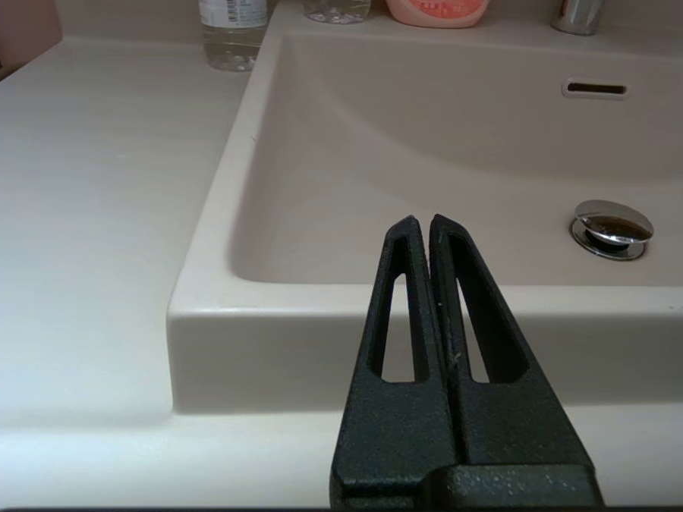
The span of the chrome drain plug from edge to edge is 58 mm.
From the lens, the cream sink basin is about 451 mm away.
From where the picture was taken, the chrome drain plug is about 410 mm away.
